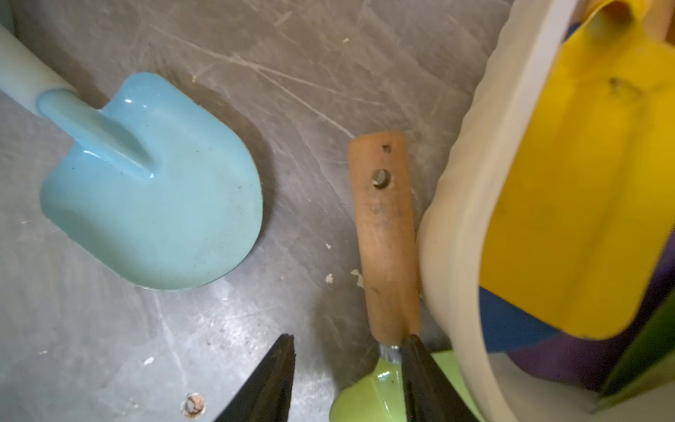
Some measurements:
Relative to where the gripper currently aims, the blue shovel near (153, 204) lies 9.0 centimeters to the left and 4.1 centimeters up.
In the wrist camera view, aligning the jaws with the green shovel near (387, 237) takes a move of 1.5 centimeters to the right and 4.0 centimeters up.
The forward distance from the fingertips along the approach axis to the green shovel near (387, 237) is 1.4 centimeters.
The blue shovel near (153, 204) lies ahead of the gripper tips, along the gripper axis, by 3.7 centimeters.
